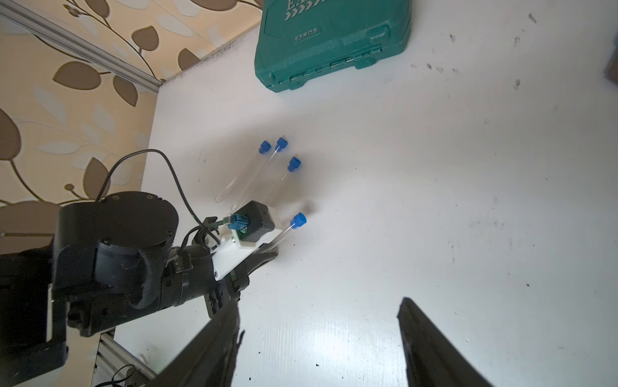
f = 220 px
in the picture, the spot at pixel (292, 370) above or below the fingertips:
below
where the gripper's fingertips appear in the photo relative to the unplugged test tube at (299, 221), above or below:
below
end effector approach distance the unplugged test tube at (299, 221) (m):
0.19
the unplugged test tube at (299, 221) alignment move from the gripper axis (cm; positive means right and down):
(-2, 9)
